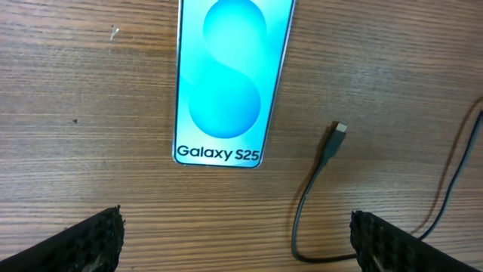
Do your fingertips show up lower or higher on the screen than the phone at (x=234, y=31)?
lower
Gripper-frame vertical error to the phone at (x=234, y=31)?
0.064 m up
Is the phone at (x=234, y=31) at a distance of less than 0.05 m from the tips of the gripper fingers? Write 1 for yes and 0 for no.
0
